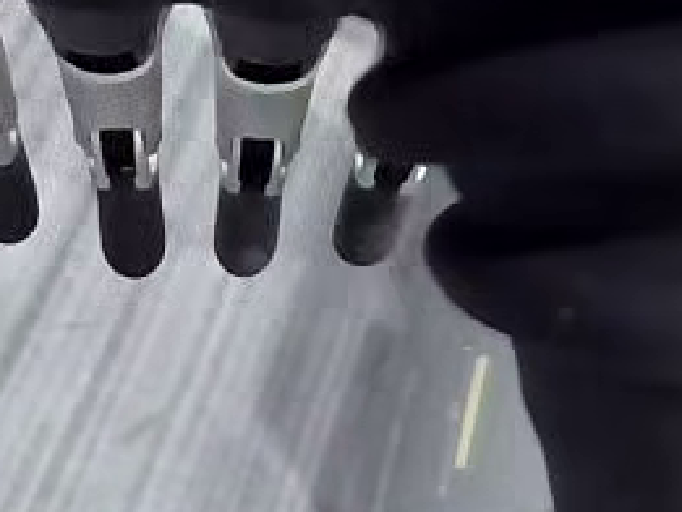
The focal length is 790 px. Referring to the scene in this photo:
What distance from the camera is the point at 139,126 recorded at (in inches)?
6.00

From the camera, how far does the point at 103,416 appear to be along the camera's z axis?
0.615 m

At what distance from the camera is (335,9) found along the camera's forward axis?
7.5 centimetres

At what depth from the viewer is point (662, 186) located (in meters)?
0.055

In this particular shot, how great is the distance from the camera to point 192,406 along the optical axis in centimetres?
64.8

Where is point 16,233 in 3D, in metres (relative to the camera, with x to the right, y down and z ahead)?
(-0.070, -0.005, 0.168)

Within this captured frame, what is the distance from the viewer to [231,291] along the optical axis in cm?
71.2

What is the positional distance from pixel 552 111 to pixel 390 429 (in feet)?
2.212

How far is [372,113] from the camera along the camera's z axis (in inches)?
2.72

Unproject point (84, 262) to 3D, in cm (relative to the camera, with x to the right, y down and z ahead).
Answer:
(-22.2, 0.6, 66.9)

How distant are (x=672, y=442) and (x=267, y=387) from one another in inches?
25.13

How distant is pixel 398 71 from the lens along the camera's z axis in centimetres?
6.5

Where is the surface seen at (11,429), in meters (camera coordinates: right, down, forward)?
(-0.257, 0.135, 0.584)

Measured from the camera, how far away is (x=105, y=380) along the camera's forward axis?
0.630 metres
